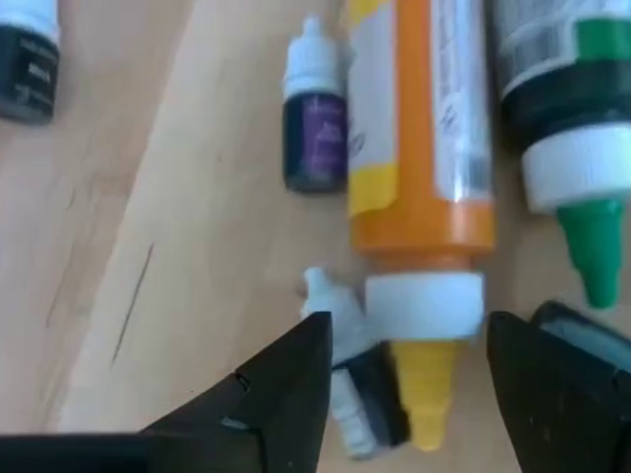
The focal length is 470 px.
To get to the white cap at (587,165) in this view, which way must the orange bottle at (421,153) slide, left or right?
right
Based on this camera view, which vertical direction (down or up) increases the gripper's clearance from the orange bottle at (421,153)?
down
